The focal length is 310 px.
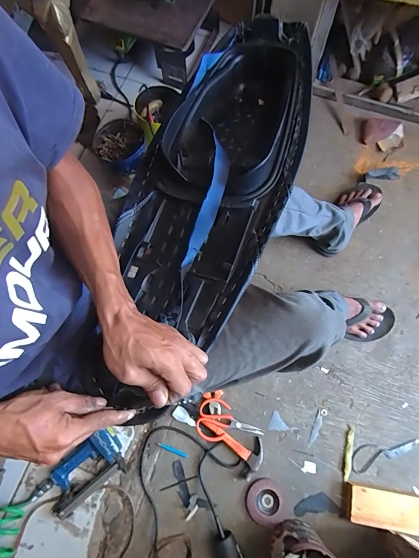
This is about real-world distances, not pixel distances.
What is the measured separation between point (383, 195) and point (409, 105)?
356mm

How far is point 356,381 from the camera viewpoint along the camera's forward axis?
846mm

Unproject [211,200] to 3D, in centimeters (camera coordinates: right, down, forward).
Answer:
(0.3, -12.6, 50.3)

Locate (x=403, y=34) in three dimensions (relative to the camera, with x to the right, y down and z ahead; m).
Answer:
(0.594, -0.746, 0.958)

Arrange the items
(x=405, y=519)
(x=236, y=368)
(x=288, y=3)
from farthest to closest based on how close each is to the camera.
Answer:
(x=288, y=3)
(x=405, y=519)
(x=236, y=368)

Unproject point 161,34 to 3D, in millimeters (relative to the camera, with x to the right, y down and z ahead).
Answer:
(-129, -653, 837)

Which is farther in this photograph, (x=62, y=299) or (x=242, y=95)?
(x=242, y=95)

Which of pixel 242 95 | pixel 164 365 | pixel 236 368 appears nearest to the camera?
pixel 164 365

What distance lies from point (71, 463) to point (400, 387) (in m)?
0.864

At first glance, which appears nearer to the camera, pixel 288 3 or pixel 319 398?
pixel 319 398

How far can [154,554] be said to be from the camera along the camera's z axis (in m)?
0.733

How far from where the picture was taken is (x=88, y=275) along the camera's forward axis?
37.6 centimetres

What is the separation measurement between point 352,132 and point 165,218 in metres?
0.861

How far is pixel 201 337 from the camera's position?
435mm

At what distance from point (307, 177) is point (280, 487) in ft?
2.956

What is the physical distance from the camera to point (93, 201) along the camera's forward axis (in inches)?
15.32

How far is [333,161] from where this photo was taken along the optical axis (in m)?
1.033

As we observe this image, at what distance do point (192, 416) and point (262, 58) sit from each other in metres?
0.820

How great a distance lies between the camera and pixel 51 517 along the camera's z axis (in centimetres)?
74.6

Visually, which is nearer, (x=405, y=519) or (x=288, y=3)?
(x=405, y=519)

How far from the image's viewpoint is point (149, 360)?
0.338 metres

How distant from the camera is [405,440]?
31.70 inches

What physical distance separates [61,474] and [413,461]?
873mm
